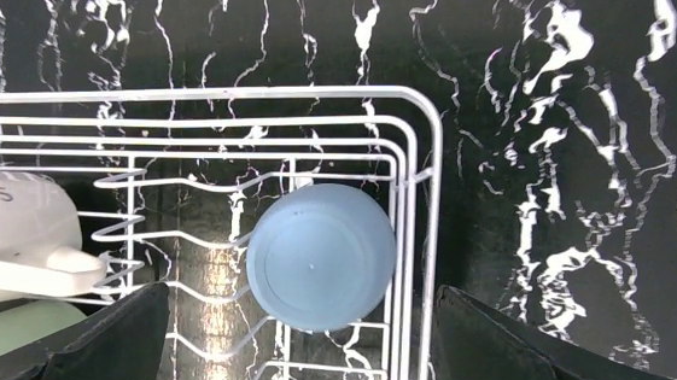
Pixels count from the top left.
Does the TCP fall short of the blue cup after 1.4cm along its heading? Return a boolean.
True
Find the left/right offset of the blue cup relative to the tips of the gripper. Answer in centimetres. Positive means right.
0.9
